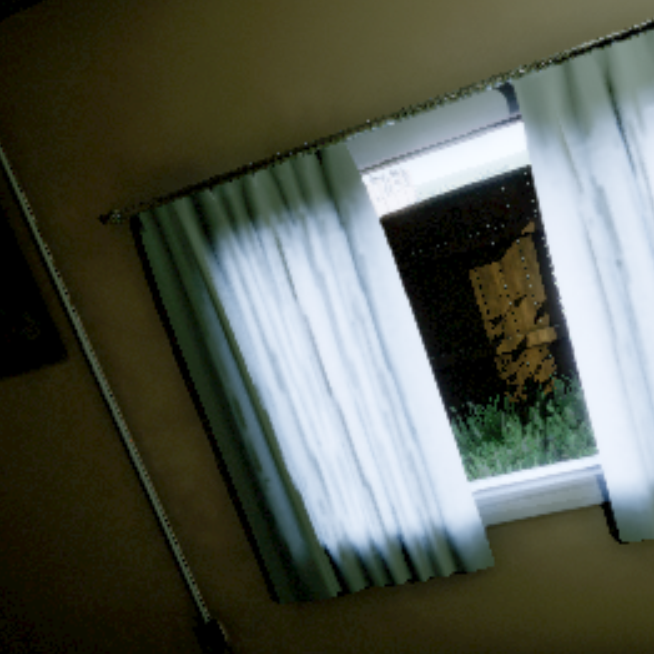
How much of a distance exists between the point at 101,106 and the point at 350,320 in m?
1.08

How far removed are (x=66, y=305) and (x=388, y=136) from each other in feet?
4.32

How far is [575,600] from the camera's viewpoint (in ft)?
8.97

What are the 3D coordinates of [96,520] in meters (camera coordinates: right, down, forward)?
(-0.91, 0.79, 3.23)

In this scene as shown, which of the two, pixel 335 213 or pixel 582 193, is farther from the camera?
pixel 335 213

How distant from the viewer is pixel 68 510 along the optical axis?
3258mm

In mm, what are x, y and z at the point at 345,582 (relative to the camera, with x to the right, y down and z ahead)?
(76, 959, 2908)

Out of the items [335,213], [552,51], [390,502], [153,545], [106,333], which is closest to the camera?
[552,51]

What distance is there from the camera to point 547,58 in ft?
7.43

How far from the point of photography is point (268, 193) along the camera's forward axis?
2.62m

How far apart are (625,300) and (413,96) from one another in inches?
35.3

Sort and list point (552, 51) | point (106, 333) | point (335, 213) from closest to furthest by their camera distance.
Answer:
point (552, 51) < point (335, 213) < point (106, 333)

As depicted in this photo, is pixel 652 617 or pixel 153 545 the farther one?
pixel 153 545

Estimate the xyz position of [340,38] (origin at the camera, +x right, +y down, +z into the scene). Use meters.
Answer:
(0.05, -0.86, 2.49)

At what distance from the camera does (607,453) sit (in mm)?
2512

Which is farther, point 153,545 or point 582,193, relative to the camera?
point 153,545

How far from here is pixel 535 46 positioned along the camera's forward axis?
91.9 inches

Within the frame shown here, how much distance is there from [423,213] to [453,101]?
5.07 m

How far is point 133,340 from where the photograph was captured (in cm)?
297

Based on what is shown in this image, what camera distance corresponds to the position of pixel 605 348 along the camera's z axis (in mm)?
2423

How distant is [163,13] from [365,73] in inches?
26.4

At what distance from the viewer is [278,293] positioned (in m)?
2.71

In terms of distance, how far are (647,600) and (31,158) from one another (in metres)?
2.63
